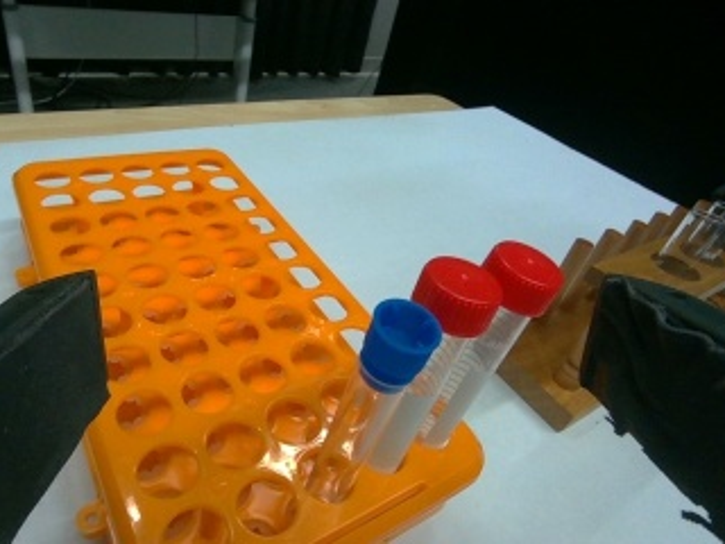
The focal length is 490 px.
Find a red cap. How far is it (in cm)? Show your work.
Location: (454, 289)
Opposite edges: (419, 277), (492, 314)
Apparent size = √((492 − 419)² + (314 − 277)²) = 82 px
Real size ≈ 1.9 cm
Depth = focal length × real size ÷ apparent size = 490 × 1.9 ÷ 82 = 11.4 cm
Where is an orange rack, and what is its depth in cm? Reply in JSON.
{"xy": [234, 320], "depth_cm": 20.5}
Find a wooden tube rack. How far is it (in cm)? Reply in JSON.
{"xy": [538, 370], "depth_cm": 26.1}
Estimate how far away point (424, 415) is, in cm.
14.1
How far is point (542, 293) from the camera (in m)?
0.128
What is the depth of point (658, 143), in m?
0.927
